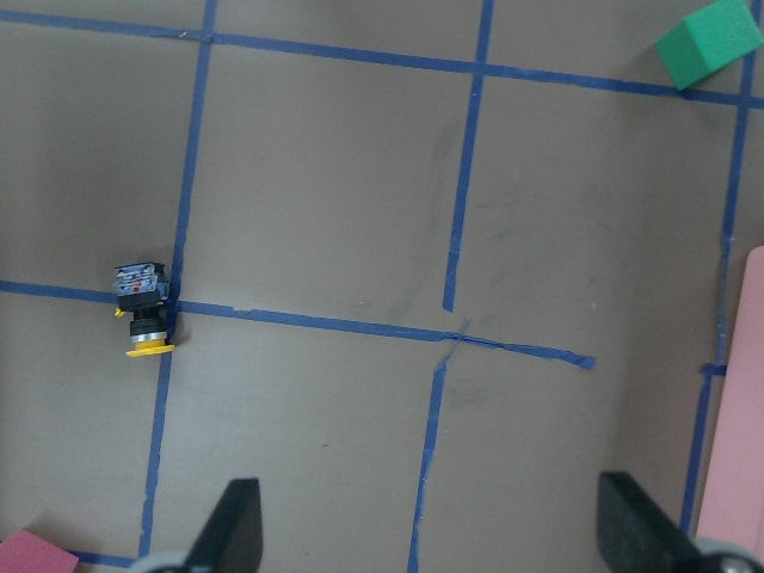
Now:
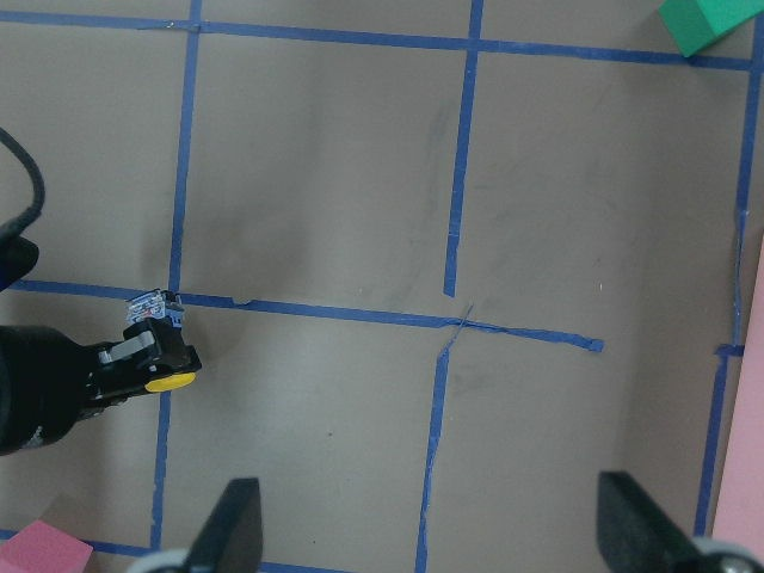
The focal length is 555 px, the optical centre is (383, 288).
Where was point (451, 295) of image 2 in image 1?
[450, 310]
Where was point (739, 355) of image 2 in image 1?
[722, 374]
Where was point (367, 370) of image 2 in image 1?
[365, 382]
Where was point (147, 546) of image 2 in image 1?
[135, 556]
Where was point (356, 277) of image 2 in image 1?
[357, 290]
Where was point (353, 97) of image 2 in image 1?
[361, 113]
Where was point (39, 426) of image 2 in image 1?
moved
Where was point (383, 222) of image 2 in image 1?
[386, 237]
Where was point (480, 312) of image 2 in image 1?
[477, 327]
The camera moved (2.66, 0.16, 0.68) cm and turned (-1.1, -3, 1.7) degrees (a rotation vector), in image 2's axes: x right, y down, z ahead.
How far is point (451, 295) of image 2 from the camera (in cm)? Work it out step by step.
Same point in image 1: (450, 310)
Lens distortion: small
Corrected for the turn = (450, 310) rotated by (1.1, 3, -1.7) degrees = (480, 297)
Parallax in x = 480 - 451 = 29 px
Pixels from centre = 480 - 383 = 97 px
Depth = (focal length × move right - pixels from centre × move ahead) / parallax = (555 × 2.66 - 97 × 0.68) / 29 = (1476.3 - 65.96) / 29 = 1410.34 / 29 = 48.6 cm
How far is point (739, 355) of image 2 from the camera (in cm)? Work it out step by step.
Same point in image 1: (722, 374)
Lens distortion: small
Corrected for the turn = (722, 374) rotated by (1.1, 3, -1.7) degrees = (765, 355)
Parallax in x = 765 - 739 = 26 px
Pixels from centre = 765 - 383 = 382 px
Depth = (focal length × move right - pixels from centre × move ahead) / parallax = (555 × 2.66 - 382 × 0.68) / 26 = (1476.3 - 259.76) / 26 = 1216.54 / 26 = 46.8 cm
